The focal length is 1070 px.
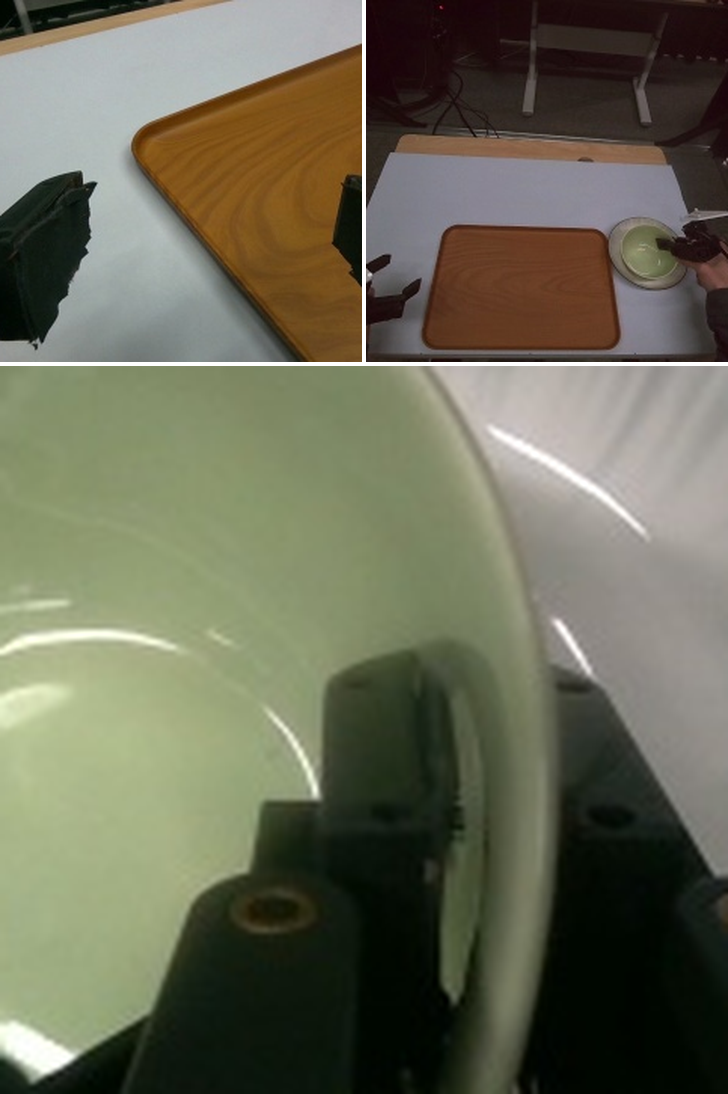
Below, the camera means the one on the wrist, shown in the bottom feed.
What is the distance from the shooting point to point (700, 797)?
143 mm

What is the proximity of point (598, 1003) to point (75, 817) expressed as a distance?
80 mm

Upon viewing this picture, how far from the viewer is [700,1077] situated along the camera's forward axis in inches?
2.66

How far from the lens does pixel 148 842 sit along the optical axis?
134 millimetres

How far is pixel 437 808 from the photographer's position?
0.251 feet

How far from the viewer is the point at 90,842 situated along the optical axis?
0.134m

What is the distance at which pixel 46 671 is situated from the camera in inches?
5.56

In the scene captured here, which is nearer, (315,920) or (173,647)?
(315,920)

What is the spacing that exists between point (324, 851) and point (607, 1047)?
24 mm

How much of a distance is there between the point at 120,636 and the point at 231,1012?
3.42 inches

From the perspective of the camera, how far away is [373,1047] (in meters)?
0.075

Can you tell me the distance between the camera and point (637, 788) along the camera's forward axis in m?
0.079

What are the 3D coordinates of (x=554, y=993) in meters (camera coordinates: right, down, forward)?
(0.013, 0.019, 0.076)

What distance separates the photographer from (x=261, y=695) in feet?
0.443

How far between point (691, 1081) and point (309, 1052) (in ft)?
0.086

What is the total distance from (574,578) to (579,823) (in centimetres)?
7.9

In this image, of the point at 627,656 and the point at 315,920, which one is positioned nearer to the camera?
the point at 315,920

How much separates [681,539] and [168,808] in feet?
0.249

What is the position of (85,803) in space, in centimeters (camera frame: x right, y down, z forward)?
(-3.5, 0.9, 13.5)

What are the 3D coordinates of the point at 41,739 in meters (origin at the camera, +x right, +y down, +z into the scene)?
(-0.042, 0.001, 0.138)
